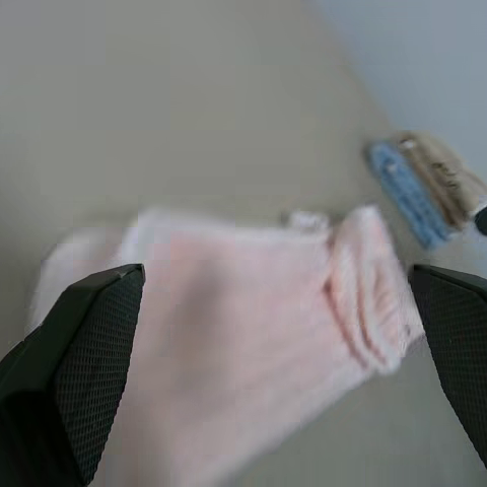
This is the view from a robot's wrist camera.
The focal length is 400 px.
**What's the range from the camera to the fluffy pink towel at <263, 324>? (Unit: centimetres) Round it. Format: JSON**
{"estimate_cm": 23}

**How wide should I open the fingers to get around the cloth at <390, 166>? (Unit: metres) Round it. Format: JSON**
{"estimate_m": 0.04}

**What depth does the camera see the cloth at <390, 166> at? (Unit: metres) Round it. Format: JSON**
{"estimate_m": 0.55}

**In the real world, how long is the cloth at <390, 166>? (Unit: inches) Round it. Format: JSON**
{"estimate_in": 7}

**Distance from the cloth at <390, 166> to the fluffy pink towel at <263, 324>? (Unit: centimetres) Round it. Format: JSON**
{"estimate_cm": 40}

